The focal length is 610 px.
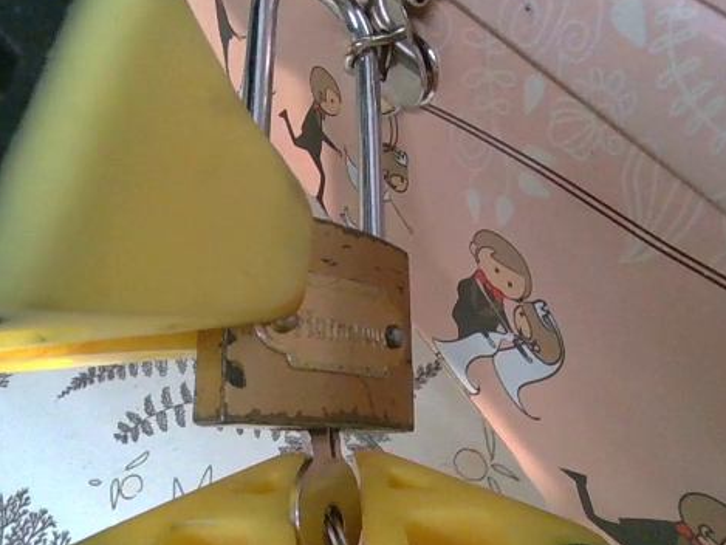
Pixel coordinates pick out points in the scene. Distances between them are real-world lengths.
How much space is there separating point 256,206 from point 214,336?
0.016 metres

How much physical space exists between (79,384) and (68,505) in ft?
0.109

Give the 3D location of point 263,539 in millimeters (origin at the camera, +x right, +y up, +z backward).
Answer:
(-11, -30, -67)

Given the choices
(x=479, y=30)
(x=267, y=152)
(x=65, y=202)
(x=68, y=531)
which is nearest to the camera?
(x=65, y=202)

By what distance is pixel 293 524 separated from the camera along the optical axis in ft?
0.231

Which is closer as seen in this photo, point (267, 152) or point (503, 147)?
point (267, 152)

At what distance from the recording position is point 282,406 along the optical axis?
6.9 cm

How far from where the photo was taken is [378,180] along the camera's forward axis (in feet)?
0.317

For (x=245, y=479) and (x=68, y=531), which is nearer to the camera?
(x=245, y=479)

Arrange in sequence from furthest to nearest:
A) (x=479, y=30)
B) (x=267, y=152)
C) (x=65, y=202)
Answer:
(x=479, y=30)
(x=267, y=152)
(x=65, y=202)

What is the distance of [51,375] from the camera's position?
0.170 metres

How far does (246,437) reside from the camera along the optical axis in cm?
16.1

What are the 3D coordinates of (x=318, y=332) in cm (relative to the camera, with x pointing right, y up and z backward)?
(-0.6, -0.7, -7.3)

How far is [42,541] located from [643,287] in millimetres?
148

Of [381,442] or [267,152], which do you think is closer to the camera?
[267,152]

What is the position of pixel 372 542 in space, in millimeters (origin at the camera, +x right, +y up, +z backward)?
(1, -29, -67)

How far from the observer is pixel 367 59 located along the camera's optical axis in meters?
0.102

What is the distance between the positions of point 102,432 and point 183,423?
0.073 feet

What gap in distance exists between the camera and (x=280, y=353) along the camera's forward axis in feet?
0.229

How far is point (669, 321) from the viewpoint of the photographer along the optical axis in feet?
0.282

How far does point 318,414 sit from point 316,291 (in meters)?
0.015

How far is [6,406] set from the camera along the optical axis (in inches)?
6.49
